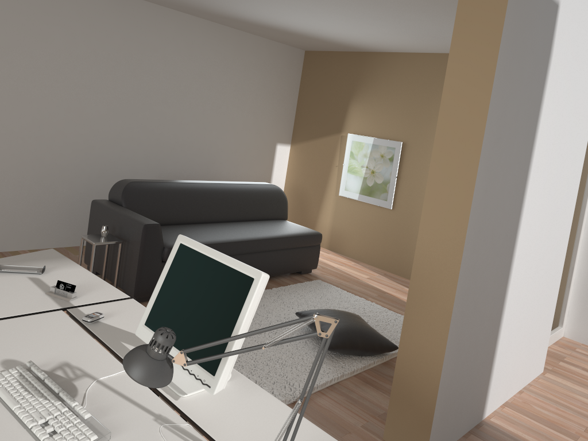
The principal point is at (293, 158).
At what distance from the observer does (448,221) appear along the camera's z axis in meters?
2.51

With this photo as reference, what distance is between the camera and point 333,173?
6.70 m

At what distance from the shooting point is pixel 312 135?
700 cm

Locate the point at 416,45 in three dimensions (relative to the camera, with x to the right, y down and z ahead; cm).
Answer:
(133, -123, 552)

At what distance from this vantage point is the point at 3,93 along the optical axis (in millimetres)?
4505

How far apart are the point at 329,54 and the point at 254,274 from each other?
560cm

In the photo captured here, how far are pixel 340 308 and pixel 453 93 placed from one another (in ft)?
8.46

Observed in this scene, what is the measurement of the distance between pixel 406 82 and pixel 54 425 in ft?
17.5

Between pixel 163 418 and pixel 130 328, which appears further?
pixel 130 328

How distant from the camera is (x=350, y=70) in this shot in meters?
6.60

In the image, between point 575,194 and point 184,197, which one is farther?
point 184,197

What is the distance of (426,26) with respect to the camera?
454 centimetres

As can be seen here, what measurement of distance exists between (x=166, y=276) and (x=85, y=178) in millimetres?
3741

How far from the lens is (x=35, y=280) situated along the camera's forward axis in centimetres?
235

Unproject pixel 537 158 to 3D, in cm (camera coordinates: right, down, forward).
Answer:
(145, 0, 301)

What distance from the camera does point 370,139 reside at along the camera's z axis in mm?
6287

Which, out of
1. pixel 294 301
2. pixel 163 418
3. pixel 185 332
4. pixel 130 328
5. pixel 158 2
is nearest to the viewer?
pixel 163 418

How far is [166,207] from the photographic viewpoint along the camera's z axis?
4.72 meters

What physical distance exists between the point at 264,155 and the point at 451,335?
4.67m

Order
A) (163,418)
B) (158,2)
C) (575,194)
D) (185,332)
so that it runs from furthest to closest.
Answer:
(158,2) > (575,194) > (185,332) > (163,418)

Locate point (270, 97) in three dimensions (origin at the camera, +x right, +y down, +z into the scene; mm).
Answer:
(-315, -814, 6843)

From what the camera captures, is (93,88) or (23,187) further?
(93,88)

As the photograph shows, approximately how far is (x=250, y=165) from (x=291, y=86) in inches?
50.1
